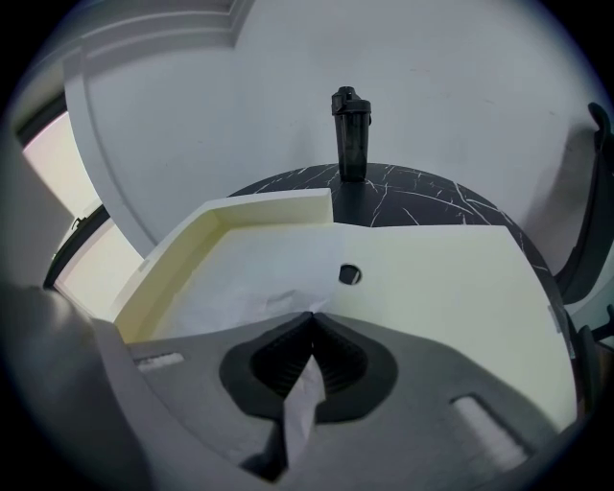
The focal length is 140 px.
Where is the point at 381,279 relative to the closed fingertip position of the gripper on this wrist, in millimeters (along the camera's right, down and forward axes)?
(84, -12, 37)

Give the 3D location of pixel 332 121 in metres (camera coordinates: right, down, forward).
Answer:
(0.113, -0.594, 0.590)

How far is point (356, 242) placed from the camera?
0.18m

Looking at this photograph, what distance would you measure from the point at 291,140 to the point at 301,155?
12.1cm

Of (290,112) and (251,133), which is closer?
(290,112)

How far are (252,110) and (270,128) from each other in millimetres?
208

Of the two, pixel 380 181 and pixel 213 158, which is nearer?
pixel 380 181

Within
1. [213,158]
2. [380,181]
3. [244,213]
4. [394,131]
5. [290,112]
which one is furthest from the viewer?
[213,158]

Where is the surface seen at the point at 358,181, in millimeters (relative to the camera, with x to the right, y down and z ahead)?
(128, -157, 354)

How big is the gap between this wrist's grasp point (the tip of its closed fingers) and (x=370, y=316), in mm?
76

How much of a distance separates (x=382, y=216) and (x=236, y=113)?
1.17 metres

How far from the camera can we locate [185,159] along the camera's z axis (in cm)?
65.0

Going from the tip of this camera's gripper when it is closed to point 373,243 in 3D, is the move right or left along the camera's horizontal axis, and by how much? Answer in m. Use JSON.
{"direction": "right", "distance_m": 0.090}

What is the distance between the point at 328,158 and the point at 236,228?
27.89 inches

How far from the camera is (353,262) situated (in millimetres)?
162

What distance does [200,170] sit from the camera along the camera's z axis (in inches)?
29.45

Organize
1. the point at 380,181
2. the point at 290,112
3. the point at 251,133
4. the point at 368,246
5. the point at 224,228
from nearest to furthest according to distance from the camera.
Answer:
the point at 368,246
the point at 224,228
the point at 380,181
the point at 290,112
the point at 251,133

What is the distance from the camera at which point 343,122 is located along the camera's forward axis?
0.26m

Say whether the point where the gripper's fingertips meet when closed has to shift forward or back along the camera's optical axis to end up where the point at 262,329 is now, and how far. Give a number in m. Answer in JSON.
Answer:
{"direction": "back", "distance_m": 0.027}

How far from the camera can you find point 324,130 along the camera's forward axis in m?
0.65

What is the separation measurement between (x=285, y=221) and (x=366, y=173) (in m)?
0.33

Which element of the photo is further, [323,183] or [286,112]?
[286,112]

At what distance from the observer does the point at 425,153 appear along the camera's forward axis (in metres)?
0.45

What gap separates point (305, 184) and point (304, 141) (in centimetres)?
56.9

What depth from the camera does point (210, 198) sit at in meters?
0.86

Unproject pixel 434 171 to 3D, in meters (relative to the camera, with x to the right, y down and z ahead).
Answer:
(0.522, -0.296, 0.461)

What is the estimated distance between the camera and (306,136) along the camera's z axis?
724mm
